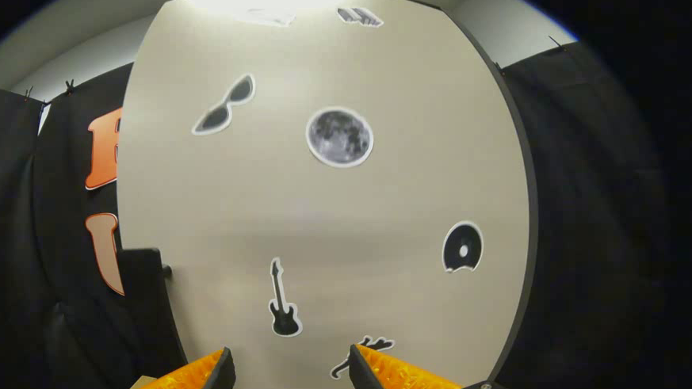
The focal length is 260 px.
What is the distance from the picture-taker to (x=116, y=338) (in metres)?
0.488

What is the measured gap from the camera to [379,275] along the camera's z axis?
17.7cm

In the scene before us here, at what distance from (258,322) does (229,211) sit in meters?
0.093

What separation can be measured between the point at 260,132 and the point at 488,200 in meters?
0.204

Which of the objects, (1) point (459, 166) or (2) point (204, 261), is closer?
(2) point (204, 261)

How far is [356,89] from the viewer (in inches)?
7.61

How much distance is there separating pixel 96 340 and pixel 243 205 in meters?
1.043

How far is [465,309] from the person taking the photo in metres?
0.196

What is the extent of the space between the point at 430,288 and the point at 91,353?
44.69 inches

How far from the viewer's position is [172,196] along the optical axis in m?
0.147

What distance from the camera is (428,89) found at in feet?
0.697

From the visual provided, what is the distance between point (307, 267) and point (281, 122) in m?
0.118

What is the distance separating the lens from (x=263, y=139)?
0.556ft

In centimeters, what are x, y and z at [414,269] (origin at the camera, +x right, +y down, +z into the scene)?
(5.5, 6.2, 18.5)

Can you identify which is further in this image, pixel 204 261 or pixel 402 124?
pixel 402 124

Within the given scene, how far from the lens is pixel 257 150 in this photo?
6.58 inches

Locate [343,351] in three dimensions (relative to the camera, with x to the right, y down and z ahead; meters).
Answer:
(0.005, 0.134, 0.162)

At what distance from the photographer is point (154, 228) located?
5.51 inches

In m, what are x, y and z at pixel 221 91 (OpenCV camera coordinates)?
(-0.088, -0.095, 0.167)
